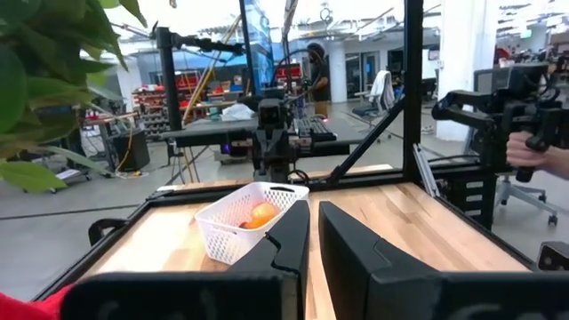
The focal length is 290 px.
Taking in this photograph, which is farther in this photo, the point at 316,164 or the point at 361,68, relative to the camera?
the point at 361,68

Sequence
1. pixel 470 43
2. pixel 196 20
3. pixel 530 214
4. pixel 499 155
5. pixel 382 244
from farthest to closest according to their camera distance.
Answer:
pixel 196 20 > pixel 470 43 > pixel 530 214 > pixel 499 155 > pixel 382 244

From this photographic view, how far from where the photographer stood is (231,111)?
131.3 cm

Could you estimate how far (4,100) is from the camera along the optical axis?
9.7cm

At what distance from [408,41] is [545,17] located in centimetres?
474.9

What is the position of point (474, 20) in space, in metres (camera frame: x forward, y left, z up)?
(3.340, -2.197, 1.667)

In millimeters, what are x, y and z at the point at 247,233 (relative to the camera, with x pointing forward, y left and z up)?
(446, 61, -109)

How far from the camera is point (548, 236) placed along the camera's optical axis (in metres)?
1.840

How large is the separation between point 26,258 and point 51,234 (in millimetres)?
360

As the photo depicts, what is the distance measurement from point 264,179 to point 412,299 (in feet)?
2.339

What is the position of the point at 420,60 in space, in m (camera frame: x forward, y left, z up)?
(0.697, -0.324, 0.251)

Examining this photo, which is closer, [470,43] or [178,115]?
[178,115]

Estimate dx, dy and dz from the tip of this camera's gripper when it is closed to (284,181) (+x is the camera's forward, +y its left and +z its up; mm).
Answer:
(654, 16, -31)

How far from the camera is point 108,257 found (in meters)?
0.554

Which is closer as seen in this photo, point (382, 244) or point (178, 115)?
point (382, 244)

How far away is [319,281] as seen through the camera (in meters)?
0.440

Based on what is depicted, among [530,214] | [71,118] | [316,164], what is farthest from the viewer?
[530,214]

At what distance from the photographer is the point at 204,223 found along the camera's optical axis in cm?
48.8

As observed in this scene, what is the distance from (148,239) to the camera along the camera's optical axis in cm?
60.9

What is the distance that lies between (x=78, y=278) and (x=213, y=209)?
250 mm

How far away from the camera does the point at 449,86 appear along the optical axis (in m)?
3.672

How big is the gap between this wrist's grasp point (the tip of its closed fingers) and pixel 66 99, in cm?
13.1

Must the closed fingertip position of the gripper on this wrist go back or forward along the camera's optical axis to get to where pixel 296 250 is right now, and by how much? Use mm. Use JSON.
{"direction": "back", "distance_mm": 42}

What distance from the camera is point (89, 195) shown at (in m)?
3.215

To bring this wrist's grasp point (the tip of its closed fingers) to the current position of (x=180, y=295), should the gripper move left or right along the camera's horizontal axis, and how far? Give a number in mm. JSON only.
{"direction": "left", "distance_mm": 23}

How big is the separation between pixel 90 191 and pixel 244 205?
11.377 ft

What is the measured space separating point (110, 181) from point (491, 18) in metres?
4.990
